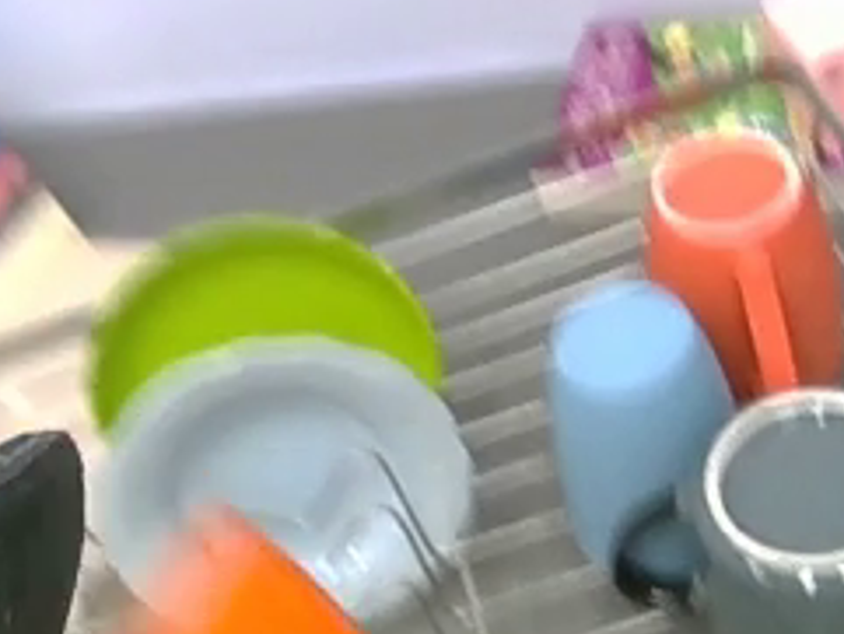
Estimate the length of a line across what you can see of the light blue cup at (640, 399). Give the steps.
Physical span ≈ 10.1 cm
Edges: (640, 281), (640, 555)
Span in pixels = 555 − 281 = 274 px
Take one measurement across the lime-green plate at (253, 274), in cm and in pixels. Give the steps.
Physical span ≈ 13.0 cm
Edges: (97, 332), (410, 293)
Span in pixels = √((410 − 97)² + (332 − 293)²) = 315 px
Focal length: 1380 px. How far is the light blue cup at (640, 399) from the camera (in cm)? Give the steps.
Distance = focal length × physical span ÷ span in pixels = 1380 × 10.1 ÷ 274 = 50.9 cm
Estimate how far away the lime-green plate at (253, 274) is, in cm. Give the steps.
Distance = focal length × physical span ÷ span in pixels = 1380 × 13.0 ÷ 315 = 57.0 cm
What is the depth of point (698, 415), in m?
0.485
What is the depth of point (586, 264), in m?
0.704
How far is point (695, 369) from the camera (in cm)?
48.0
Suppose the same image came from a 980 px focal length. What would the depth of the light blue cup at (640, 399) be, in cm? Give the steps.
Distance = focal length × physical span ÷ span in pixels = 980 × 10.1 ÷ 274 = 36.1 cm
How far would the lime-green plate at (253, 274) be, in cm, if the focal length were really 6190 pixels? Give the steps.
Distance = focal length × physical span ÷ span in pixels = 6190 × 13.0 ÷ 315 = 255.5 cm
